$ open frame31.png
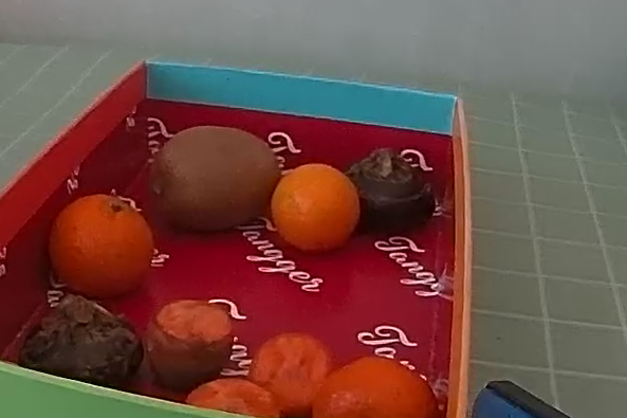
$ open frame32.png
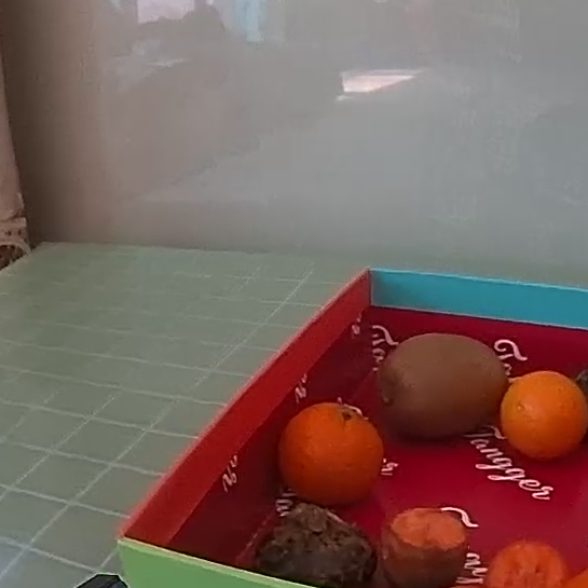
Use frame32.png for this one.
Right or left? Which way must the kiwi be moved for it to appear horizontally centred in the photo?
Left.
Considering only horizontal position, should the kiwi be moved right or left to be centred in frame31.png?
Right.
